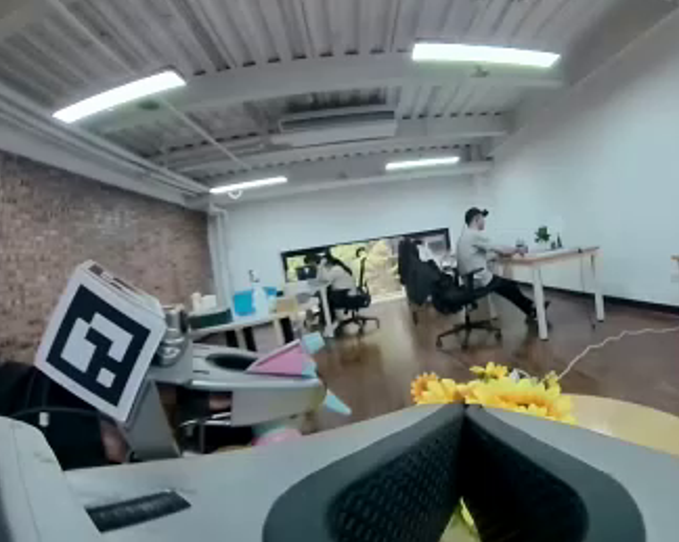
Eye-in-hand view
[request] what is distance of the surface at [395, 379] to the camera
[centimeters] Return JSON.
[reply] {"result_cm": 257.6}
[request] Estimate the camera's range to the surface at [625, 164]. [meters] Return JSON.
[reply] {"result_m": 2.053}
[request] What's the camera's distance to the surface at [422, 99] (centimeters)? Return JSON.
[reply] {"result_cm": 385.0}
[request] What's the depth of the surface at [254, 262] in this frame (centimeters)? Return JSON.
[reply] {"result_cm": 598.4}
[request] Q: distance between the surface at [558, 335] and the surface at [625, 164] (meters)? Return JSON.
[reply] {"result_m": 1.853}
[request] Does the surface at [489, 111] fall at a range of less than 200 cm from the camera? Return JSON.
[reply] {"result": false}
